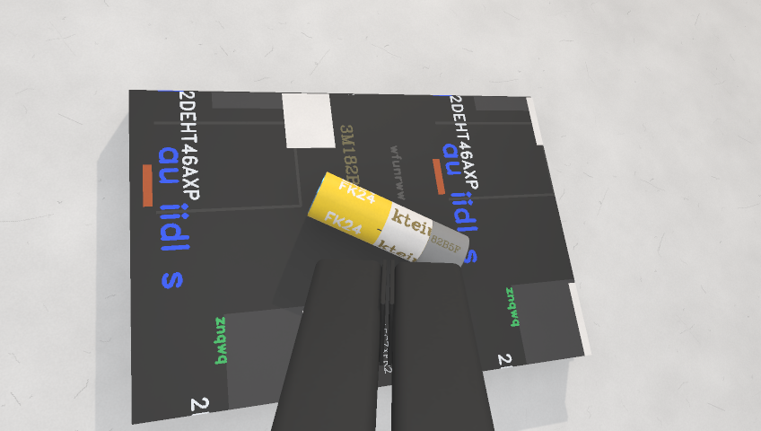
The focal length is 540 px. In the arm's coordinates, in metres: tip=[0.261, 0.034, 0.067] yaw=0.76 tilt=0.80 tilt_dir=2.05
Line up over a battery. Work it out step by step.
Battery: pixel (386, 224)
Going straight down, the gripper lands at: (299, 340)
Offset right in the image: about 0.030 m
Offset up in the image: about 0.049 m
Image right, in the arm's axes = (cos(yaw), sin(yaw)) = (cos(0.76), sin(0.76)) = (0.725, 0.689)
Image up, in the arm's axes = (-sin(yaw), cos(yaw)) = (-0.689, 0.725)
Move = offset right * image right + offset up * image up = 0.030 * (0.725, 0.689) + 0.049 * (-0.689, 0.725) = (-0.012, 0.056) m
Goal = tip + move = (0.261, 0.034) + (-0.012, 0.056) = (0.249, 0.090) m
Length of the move = sqrt((-0.012)^2 + 0.056^2) = 0.057 m
Lined up to begin with (within 0.02 m)? 0.057 >= 0.02, so no
